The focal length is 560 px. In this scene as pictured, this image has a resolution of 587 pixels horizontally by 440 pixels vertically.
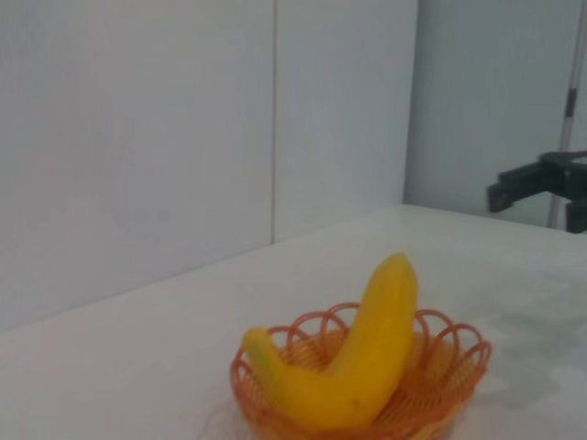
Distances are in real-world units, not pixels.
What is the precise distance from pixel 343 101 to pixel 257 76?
18.6 cm

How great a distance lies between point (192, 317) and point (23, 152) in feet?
0.625

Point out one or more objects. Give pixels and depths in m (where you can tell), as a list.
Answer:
- banana [353,362]
- basket [449,376]: 0.366 m

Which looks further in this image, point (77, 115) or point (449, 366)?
point (77, 115)

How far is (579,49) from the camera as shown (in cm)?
87.0

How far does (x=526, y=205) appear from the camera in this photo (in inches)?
38.12

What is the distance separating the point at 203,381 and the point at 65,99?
248 mm

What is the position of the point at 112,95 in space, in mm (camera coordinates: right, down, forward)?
(-150, -109, 482)

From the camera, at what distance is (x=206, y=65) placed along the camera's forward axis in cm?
55.9

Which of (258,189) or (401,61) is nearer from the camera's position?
(258,189)

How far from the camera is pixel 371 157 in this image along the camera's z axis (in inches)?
33.89

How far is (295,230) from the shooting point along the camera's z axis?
2.413ft

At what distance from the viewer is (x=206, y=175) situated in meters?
0.588

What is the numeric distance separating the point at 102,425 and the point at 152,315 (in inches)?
6.21

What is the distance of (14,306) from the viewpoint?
0.455 meters

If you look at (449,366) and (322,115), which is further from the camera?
(322,115)

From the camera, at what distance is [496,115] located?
0.957 meters

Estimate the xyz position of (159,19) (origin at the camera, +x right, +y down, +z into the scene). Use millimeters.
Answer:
(-115, -182, 505)
